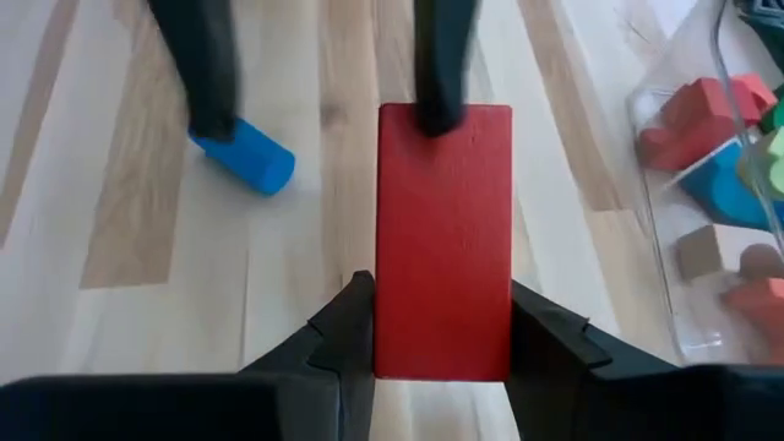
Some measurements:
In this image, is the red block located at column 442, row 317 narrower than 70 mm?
Yes
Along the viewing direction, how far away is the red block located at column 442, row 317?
Roughly 8.7 cm
